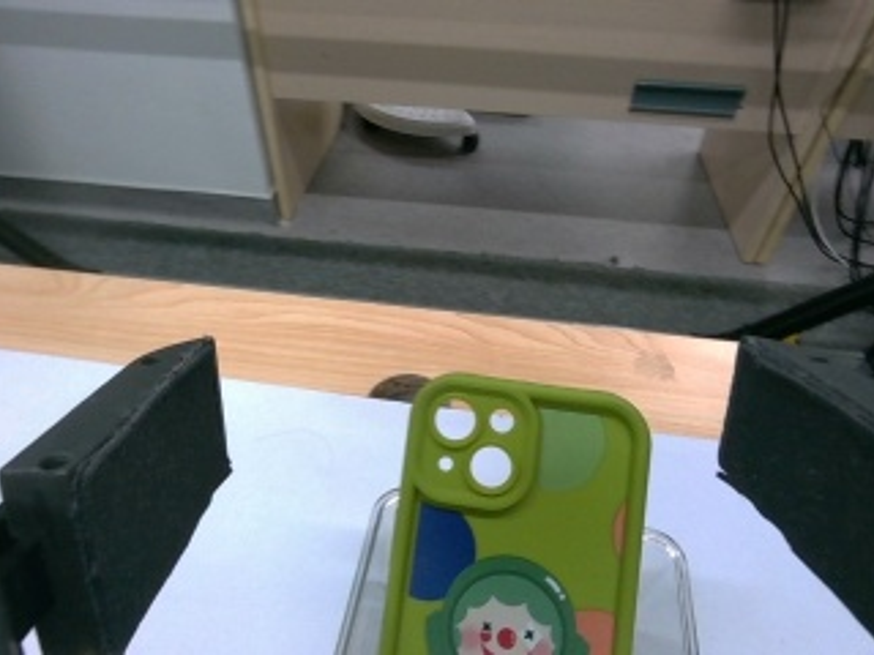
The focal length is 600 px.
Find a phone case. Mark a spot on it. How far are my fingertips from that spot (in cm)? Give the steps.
Where the fingertips would meet: at (468, 361), depth ≈ 11.2 cm
Phone case: at (525, 462), depth ≈ 18.7 cm
Ahead = object depth − fingertip depth = 18.7 − 11.2 = 7.5 cm
Right of the fingertips ≈ 2.4 cm
Down from the fingertips ≈ 3.6 cm
Distance = √(ahead² + right² + down²) = √(7.5² + 2.4² + 3.6²) = 8.7 cm
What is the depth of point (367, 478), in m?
0.287
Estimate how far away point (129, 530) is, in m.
0.069
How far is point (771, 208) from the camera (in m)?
1.355
